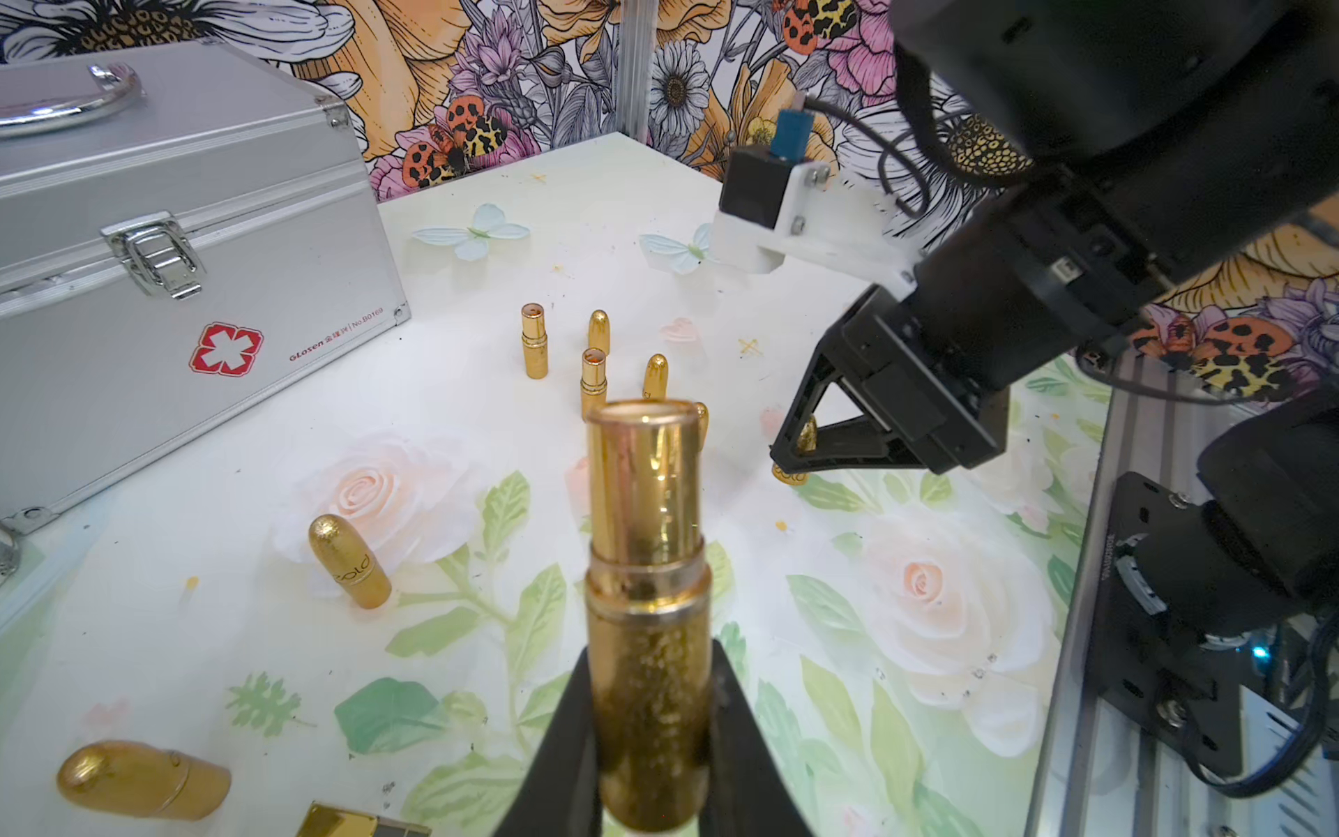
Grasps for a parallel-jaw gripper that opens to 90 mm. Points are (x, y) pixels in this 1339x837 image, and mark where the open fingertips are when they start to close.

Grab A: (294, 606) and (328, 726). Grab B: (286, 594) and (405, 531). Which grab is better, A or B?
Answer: B

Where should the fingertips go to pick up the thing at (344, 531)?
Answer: [[334, 605], [363, 518]]

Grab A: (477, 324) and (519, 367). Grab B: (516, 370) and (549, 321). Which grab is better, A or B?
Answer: B

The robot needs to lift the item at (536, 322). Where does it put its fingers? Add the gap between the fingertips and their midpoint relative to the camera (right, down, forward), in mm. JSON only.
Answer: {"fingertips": [[509, 347], [560, 342]], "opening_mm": 39, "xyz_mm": [-96, -44, 375]}

